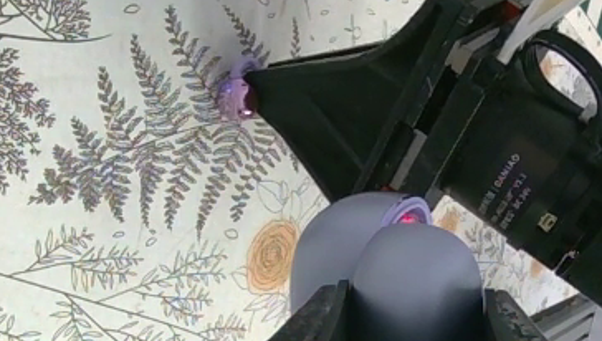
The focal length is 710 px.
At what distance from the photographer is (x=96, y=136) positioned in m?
0.28

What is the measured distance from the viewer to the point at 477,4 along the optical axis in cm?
23.3

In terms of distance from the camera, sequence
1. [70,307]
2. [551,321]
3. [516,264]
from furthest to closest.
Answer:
[551,321], [516,264], [70,307]

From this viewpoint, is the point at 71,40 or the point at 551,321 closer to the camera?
the point at 71,40

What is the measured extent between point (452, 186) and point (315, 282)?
12.2 cm

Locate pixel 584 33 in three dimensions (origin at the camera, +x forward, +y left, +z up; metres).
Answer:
(0.634, -0.264, 0.128)

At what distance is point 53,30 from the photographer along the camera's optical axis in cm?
26.0

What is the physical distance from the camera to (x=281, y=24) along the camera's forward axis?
341 millimetres

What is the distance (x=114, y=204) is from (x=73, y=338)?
0.06 metres

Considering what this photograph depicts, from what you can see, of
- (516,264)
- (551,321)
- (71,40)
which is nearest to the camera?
(71,40)

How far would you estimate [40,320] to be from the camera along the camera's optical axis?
0.28m

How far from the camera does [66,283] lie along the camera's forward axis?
11.28 inches

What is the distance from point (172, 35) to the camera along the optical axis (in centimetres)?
29.7

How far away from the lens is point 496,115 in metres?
0.25

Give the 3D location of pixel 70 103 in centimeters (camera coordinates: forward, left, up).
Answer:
(27.1, 8.0, 2.3)

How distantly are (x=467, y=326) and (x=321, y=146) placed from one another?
175 millimetres

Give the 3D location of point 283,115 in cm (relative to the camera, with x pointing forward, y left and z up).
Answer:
(30.8, 0.6, 2.3)

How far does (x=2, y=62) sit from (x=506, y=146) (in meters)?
0.17

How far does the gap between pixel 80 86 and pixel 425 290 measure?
18.3 centimetres

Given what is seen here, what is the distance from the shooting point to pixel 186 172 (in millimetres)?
319

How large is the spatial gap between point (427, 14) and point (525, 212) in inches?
3.04

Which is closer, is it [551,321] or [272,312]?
[272,312]

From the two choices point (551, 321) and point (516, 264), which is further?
point (551, 321)
